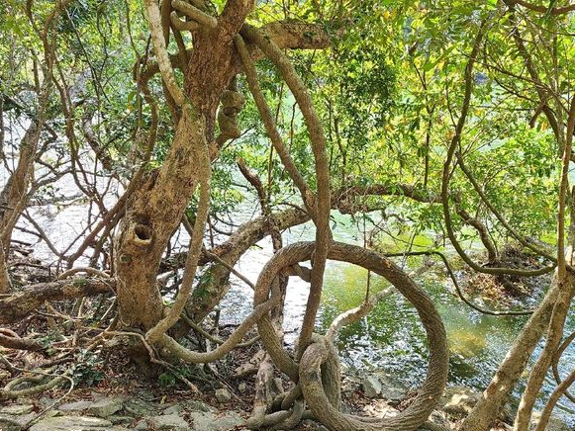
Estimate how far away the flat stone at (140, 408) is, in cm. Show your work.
Edges: (122, 408), (154, 408)
Physical size ~ 23.2 cm
Size in the image = 154 - 122 = 32 px
Focal length ~ 500 px
Depth = focal length * physical size / size in the image = 500 * 23.2 / 32 = 362.5 cm
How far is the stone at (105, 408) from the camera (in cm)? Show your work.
Edges: (87, 412), (123, 401)
Physical size ~ 24.8 cm
Size in the image = sqrt((123 - 87)**2 + (412 - 401)**2) = 38 px
Depth = focal length * physical size / size in the image = 500 * 24.8 / 38 = 326.3 cm
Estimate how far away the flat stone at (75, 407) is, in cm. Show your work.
Edges: (58, 409), (93, 403)
Physical size ~ 23.1 cm
Size in the image = sqrt((93 - 58)**2 + (409 - 403)**2) = 36 px
Depth = focal length * physical size / size in the image = 500 * 23.1 / 36 = 320.8 cm
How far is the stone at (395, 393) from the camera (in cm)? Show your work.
Edges: (382, 393), (405, 395)
Physical size ~ 26.3 cm
Size in the image = sqrt((405 - 382)**2 + (395 - 393)**2) = 23 px
Depth = focal length * physical size / size in the image = 500 * 26.3 / 23 = 571.7 cm
